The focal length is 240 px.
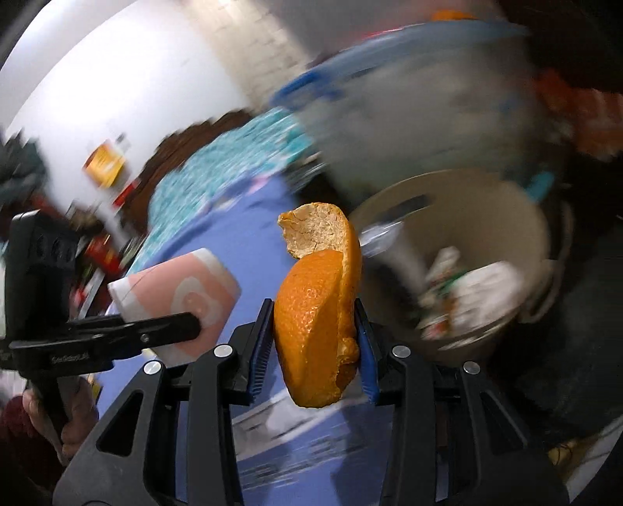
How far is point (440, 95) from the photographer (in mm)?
185

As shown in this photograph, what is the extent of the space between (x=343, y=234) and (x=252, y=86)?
2.369 m

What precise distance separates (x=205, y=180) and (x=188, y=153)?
0.805m

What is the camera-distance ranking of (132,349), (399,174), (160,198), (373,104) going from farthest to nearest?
(160,198) → (399,174) → (373,104) → (132,349)

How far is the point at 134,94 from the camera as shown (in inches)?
61.21

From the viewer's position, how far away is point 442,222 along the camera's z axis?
0.288m

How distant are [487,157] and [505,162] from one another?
0.067m

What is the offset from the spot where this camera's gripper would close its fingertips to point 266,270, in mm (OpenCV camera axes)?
(-51, -15, 135)

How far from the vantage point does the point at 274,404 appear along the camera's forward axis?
141 millimetres

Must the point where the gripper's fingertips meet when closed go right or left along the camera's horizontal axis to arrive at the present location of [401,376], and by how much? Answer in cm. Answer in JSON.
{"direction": "right", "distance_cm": 2.8}

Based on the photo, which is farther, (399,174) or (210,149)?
(210,149)

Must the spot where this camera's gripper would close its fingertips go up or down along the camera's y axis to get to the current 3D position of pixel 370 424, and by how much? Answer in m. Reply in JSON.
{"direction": "down", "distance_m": 0.058}

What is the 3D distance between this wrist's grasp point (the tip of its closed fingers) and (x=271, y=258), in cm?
15.9

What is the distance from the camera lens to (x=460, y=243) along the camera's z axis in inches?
11.02

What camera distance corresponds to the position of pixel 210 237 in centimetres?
48.2

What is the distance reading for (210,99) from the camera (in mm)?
1970

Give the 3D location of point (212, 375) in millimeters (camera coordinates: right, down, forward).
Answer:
(-30, 38, 62)

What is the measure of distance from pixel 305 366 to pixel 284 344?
1.4 centimetres

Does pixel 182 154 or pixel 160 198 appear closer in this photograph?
pixel 160 198

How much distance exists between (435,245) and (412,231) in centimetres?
4.1

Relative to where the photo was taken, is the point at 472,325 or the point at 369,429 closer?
the point at 369,429

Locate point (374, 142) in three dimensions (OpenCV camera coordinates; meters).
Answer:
(0.093, -0.159, 0.320)

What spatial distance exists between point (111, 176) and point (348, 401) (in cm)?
268.5

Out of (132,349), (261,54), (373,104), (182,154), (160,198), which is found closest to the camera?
(132,349)

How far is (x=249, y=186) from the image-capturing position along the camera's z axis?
0.556m

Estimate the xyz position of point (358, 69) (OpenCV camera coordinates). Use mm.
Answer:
(54, -205, 213)

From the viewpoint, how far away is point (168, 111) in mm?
1818
